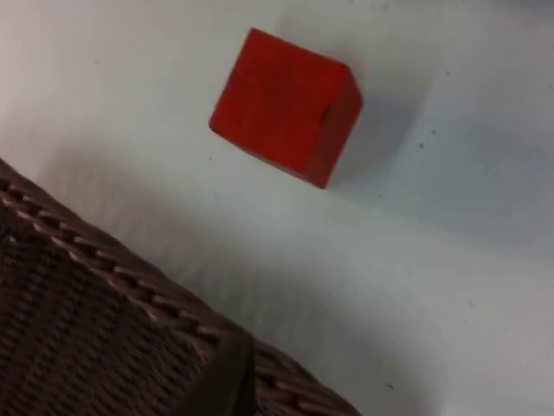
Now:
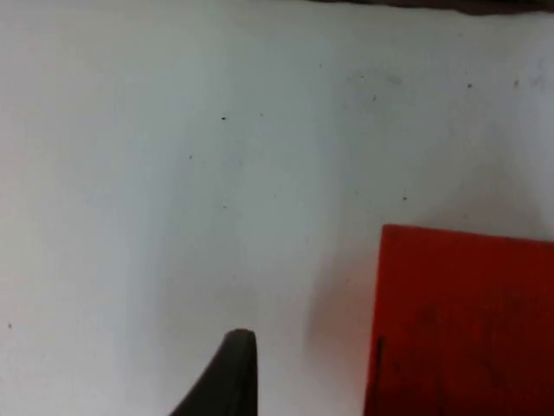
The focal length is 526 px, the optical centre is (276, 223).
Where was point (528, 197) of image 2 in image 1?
[355, 62]
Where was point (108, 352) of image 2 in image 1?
[137, 84]
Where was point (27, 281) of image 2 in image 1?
[109, 38]
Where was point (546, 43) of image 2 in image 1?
out of view
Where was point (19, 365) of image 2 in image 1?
[93, 79]
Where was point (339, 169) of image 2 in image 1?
[275, 23]
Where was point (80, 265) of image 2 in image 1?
[136, 38]
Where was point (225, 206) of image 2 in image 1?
[214, 27]
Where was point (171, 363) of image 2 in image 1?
[164, 98]
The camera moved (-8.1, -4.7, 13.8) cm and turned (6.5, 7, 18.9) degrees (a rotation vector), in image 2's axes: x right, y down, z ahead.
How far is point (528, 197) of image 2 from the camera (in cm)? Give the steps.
Same point in image 1: (355, 62)
Lens distortion: small
Corrected for the turn = (355, 62) rotated by (-6.5, -7, -18.9) degrees = (245, 119)
Parallax in x = 245 - 528 = -283 px
Pixels from centre = 245 - 276 = -31 px
Depth = (focal length × move right - pixels from centre × move ahead) / parallax = (526 × (-8.1) - (-31) × 13.8) / (-283) = (-4260.6 - (-427.8)) / (-283) = -3832.8 / (-283) = 13.5 cm
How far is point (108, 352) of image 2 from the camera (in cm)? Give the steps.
Same point in image 1: (137, 84)
Lens distortion: small
Corrected for the turn = (137, 84) rotated by (-6.5, -7, -18.9) degrees = (40, 205)
Parallax in y = 205 - 352 = -147 px
Pixels from centre = 205 - 223 = -18 px
Depth = (focal length × move down - pixels from centre × move ahead) / parallax = (526 × (-4.7) - (-18) × 13.8) / (-147) = (-2472.2 - (-248.4)) / (-147) = -2223.8 / (-147) = 15.1 cm
